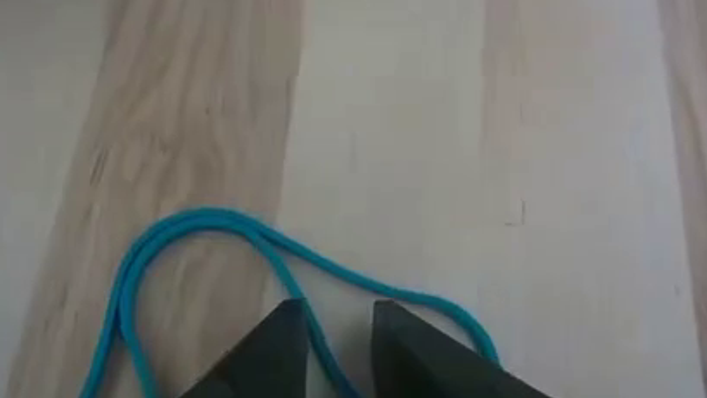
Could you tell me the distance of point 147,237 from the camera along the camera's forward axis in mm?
95

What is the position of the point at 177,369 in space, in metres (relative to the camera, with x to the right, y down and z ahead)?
(-0.030, 0.029, 0.090)

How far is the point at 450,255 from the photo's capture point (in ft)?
0.34

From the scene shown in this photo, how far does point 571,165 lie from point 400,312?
45 mm

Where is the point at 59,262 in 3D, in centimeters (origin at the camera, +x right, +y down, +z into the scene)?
(-5.2, 1.1, 9.2)

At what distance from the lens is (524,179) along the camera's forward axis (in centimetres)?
11.0

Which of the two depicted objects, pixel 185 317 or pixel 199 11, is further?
pixel 199 11

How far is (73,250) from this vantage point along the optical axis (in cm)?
9.3

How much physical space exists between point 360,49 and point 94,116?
54mm

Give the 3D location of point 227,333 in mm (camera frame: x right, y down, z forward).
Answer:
(-22, 23, 93)

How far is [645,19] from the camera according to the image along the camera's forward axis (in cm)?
12.9

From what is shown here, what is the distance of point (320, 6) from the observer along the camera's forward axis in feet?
0.39

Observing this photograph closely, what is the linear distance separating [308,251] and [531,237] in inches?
1.62

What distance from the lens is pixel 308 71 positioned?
112 millimetres

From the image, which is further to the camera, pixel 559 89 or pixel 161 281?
pixel 559 89

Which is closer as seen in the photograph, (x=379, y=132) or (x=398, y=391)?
(x=398, y=391)

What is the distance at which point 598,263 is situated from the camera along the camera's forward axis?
107mm

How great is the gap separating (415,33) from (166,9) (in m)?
0.05

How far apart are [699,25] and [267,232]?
0.10m

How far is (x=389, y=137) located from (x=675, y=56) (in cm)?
6.5

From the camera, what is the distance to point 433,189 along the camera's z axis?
0.349ft
